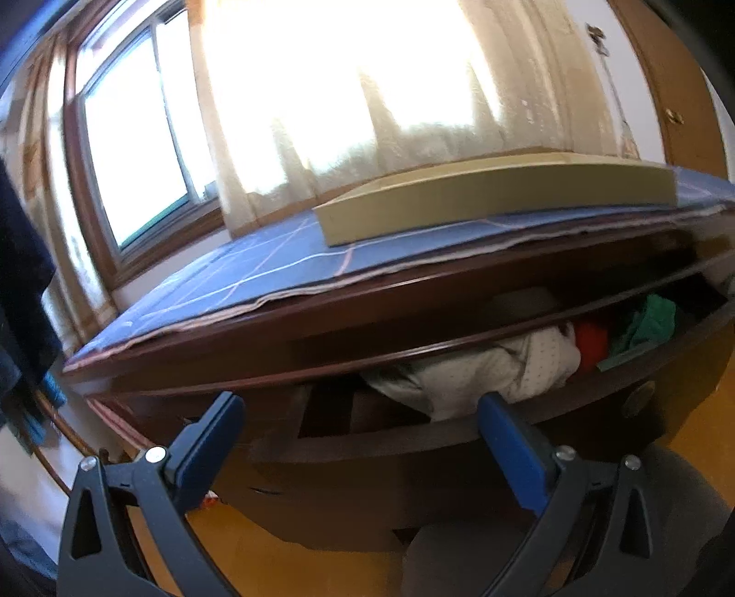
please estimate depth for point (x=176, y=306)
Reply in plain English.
21.2 cm, roughly.
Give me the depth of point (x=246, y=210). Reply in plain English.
Maybe 68.2 cm.
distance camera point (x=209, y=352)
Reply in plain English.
Maybe 16.3 cm.
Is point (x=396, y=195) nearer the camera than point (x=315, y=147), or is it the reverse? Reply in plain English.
Point (x=396, y=195) is in front.
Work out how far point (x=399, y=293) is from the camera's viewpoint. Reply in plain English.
Point (x=399, y=293) sits about 13.2 cm away.
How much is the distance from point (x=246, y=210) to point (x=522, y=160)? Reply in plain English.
That's roughly 65.8 cm.
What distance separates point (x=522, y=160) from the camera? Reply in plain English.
About 31.9 cm from the camera.
